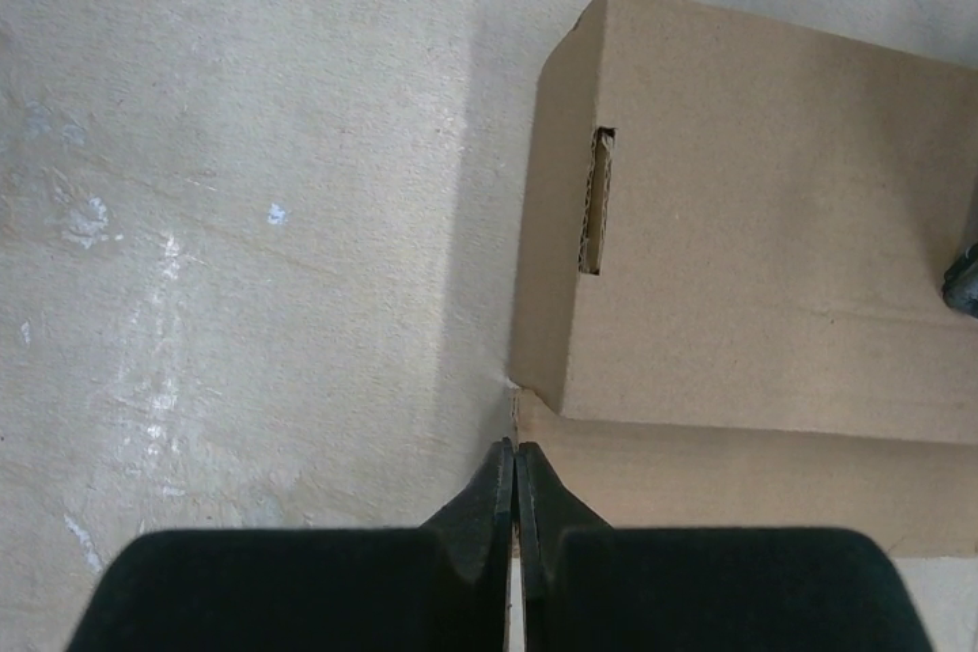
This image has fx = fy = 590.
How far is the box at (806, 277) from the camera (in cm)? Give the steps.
Physical size ~ 8.9 cm
Opposite edges: (797, 432), (822, 35)
Size in pixels = sqrt((822 - 797)**2 + (432 - 35)**2) = 398 px
Depth = focal length * physical size / size in pixels = 590 * 8.9 / 398 = 13.2 cm
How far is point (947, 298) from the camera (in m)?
0.140
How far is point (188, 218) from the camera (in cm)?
15.1
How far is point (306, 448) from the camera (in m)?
0.162
